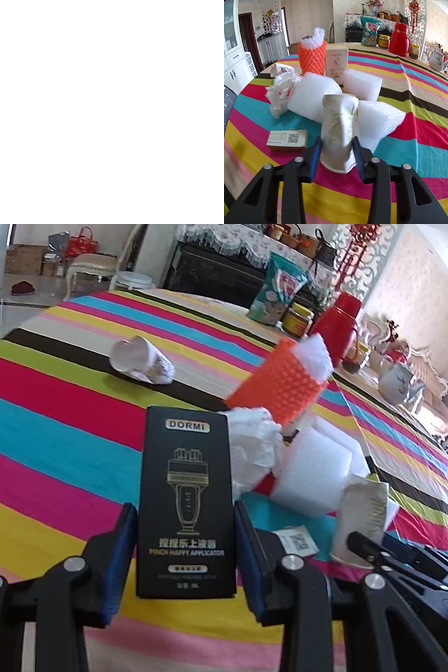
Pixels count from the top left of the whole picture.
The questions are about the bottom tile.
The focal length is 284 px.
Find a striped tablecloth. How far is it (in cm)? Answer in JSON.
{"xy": [38, 424], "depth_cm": 24.9}
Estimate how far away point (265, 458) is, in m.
0.24
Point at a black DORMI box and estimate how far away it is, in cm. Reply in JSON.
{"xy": [186, 497], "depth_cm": 11.5}
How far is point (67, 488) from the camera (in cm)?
21.2
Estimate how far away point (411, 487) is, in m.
0.43
